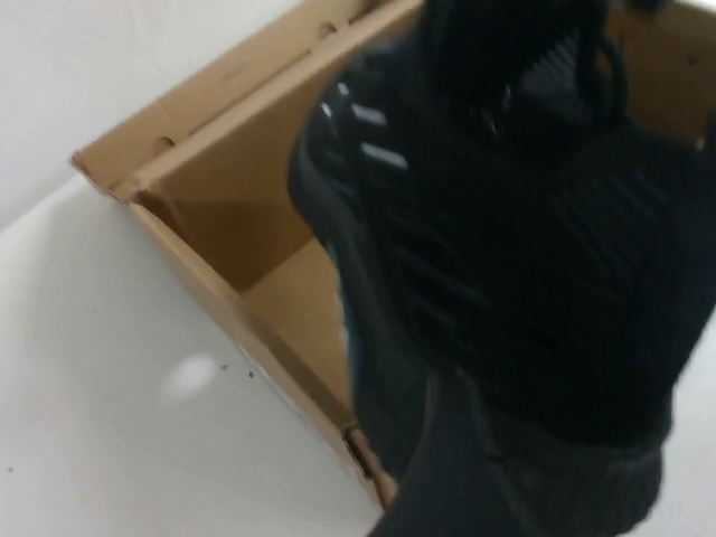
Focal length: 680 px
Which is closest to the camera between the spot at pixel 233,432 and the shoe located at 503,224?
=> The shoe located at 503,224 is nearer.
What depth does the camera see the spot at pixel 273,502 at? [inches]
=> I'd estimate 15.9 inches.
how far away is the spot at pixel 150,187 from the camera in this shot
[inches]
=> Estimated at 16.1 inches.
